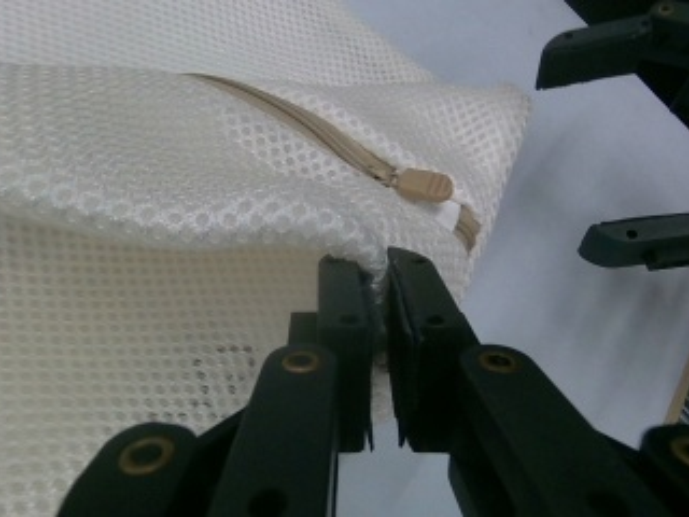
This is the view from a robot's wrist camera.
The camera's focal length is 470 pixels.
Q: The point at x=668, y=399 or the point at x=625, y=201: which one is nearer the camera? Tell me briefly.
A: The point at x=668, y=399 is the nearer one.
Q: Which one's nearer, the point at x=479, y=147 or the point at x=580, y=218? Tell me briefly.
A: The point at x=479, y=147 sits closer.
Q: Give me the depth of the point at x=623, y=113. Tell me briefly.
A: It's about 13.5 inches away.
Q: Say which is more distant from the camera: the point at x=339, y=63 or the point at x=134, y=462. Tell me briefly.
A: I'd go with the point at x=339, y=63.
